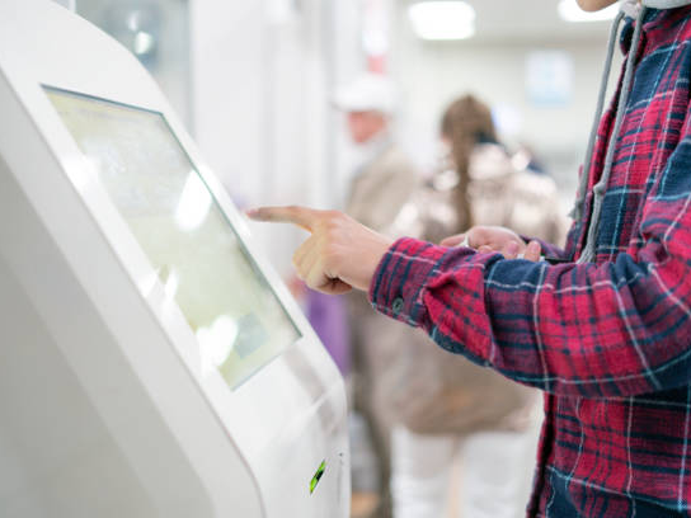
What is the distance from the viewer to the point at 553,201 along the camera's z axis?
2.11 m

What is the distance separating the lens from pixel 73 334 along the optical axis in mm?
570

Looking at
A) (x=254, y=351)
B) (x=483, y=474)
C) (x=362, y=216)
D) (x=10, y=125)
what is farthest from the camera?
(x=362, y=216)

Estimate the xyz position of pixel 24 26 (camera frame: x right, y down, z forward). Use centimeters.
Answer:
(-27, -20, 62)

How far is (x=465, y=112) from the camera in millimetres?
2173

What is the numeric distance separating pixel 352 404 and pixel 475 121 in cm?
203

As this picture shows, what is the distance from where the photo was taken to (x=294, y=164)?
3.60 metres

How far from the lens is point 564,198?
947cm

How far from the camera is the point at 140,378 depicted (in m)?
0.55

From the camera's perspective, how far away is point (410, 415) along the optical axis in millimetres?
2159

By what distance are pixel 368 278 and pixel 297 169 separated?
10.00ft

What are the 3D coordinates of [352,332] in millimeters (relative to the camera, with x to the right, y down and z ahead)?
(31, 321, 3172)

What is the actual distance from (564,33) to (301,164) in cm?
761

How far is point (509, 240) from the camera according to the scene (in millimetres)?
912

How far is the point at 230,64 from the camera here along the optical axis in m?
2.50

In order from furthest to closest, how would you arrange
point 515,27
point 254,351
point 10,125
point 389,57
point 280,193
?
point 515,27 → point 389,57 → point 280,193 → point 254,351 → point 10,125

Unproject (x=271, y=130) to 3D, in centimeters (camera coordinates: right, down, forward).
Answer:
(-32, -56, 311)

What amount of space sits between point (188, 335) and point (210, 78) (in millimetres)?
1799

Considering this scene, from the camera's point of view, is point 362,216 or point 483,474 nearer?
point 483,474

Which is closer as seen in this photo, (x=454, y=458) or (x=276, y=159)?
(x=454, y=458)

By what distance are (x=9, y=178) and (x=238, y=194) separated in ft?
6.49

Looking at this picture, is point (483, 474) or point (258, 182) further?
point (258, 182)

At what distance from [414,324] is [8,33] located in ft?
1.38
